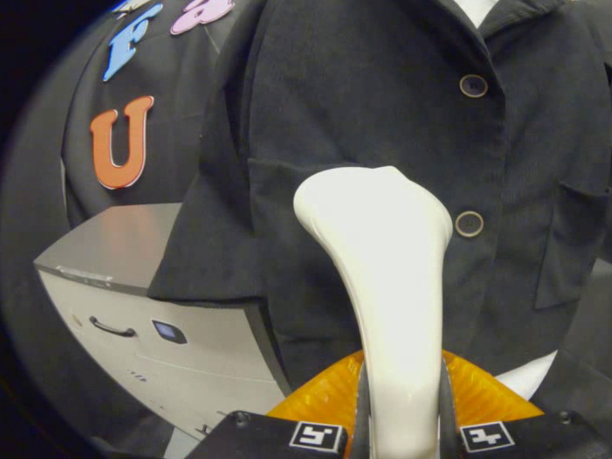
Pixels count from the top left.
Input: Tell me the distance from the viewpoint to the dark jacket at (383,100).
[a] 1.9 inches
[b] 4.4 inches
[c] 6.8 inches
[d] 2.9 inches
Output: [c]
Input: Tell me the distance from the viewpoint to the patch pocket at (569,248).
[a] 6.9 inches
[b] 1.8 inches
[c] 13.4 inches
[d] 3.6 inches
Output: [a]
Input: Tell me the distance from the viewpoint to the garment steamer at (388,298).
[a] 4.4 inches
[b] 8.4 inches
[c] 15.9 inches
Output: [a]
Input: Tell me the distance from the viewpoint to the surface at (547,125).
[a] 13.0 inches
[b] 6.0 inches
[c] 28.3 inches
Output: [b]
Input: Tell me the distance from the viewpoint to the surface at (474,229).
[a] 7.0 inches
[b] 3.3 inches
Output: [a]
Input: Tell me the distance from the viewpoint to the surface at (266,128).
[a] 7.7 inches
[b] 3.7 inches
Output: [a]
